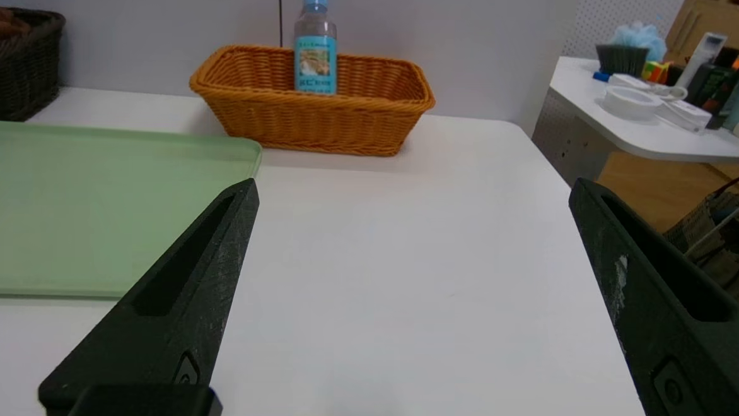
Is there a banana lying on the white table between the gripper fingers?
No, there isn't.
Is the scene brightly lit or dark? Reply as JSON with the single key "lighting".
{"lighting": "bright"}
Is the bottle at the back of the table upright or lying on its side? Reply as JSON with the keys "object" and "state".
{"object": "bottle", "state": "upright"}
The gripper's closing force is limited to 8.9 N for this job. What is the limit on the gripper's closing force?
The closing force is limited to 8.9 N.
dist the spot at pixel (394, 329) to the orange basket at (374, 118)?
Around 0.267 m, point to point.
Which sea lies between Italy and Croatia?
The Adriatic Sea lies between Italy and Croatia.
